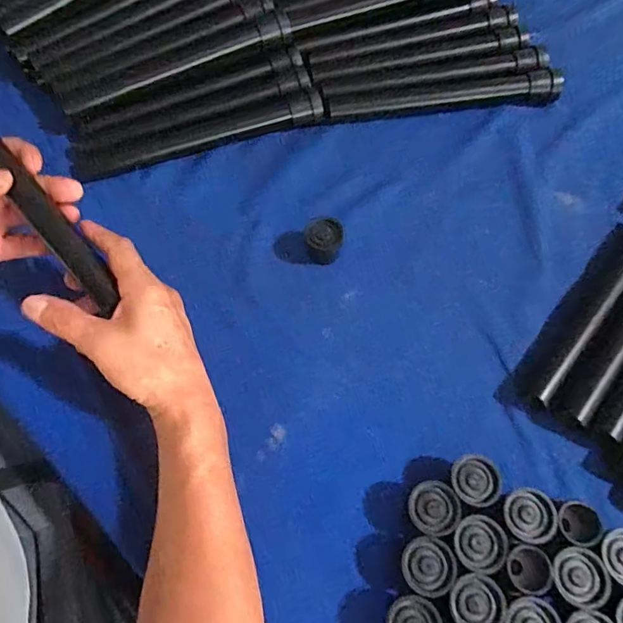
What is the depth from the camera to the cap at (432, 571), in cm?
34.0
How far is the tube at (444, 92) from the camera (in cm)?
52.6
